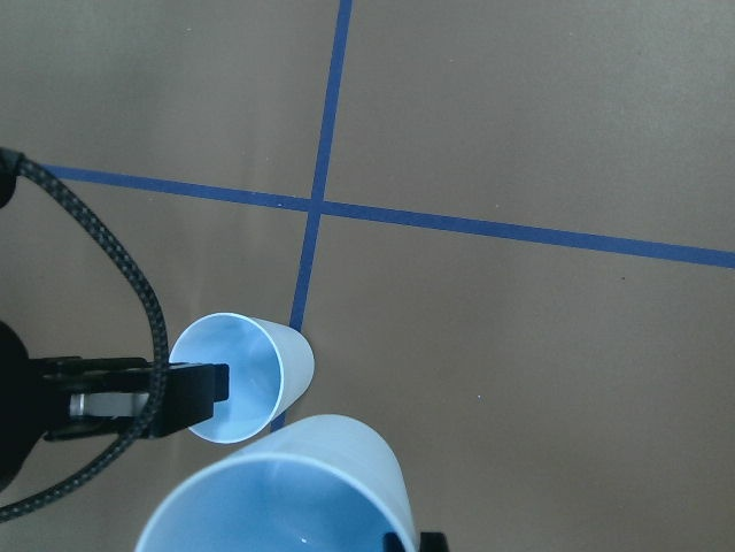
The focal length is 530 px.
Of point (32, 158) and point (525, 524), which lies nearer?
point (525, 524)

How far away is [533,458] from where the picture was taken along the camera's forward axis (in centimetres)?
35.0

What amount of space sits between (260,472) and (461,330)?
0.636 feet

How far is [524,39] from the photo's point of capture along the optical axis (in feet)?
1.20

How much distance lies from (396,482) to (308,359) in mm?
176

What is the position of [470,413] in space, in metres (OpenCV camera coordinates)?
(0.070, 0.095, 0.361)

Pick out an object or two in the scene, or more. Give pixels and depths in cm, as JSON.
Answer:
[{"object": "held cup", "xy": [288, 495], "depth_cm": 21.3}, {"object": "standing cup", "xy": [247, 373], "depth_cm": 38.8}]

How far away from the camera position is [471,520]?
1.173ft

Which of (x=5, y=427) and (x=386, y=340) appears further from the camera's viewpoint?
(x=386, y=340)

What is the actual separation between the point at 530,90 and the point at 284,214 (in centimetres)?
19.6

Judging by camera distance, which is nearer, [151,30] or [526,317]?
[526,317]

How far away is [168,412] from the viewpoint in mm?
226

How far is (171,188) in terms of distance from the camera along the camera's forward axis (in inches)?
16.70

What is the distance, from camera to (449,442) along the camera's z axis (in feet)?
1.19

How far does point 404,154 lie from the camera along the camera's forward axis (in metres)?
0.38

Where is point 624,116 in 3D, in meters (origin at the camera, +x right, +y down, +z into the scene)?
(0.169, -0.104, 0.349)

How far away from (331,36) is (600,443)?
0.34m

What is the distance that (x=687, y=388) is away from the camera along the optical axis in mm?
331
